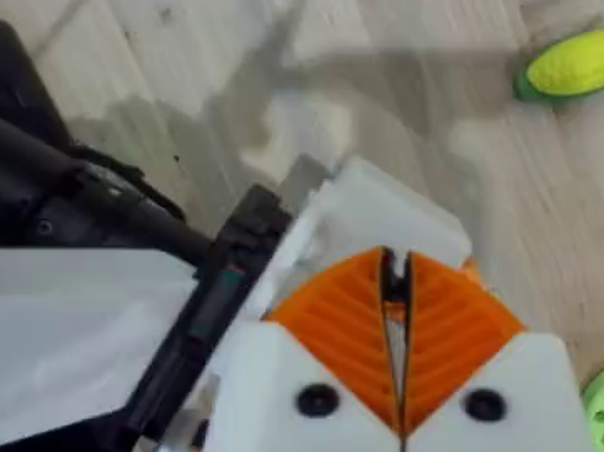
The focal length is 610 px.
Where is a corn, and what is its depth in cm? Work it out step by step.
Position in the image: (589, 60)
Edge pixels: (578, 34), (598, 91)
Span in the image = √((598 - 578)² + (91 - 34)²) = 60 px
Physical span ≈ 3.5 cm
Distance from the camera = focal length × physical span / span in the image = 610 × 3.5 / 60 = 35.6 cm
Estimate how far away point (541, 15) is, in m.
0.374
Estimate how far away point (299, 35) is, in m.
0.372
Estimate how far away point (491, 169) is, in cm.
39.6
